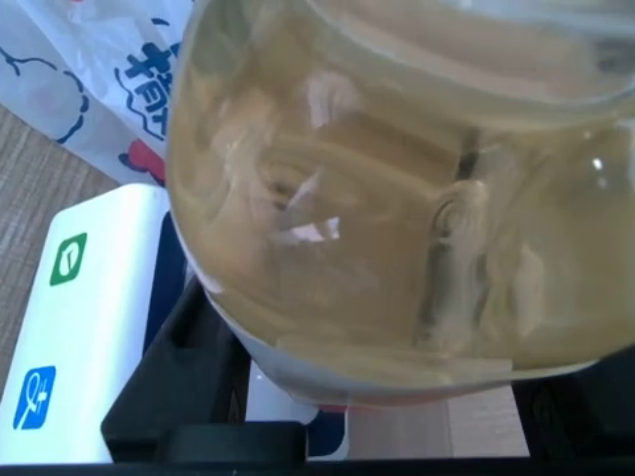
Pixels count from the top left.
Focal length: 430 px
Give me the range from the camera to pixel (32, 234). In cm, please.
16.0

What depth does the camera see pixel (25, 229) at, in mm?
159

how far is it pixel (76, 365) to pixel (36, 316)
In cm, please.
3.2

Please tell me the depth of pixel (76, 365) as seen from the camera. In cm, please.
12.1

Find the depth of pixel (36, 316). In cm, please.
14.0

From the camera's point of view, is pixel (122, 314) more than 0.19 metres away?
No

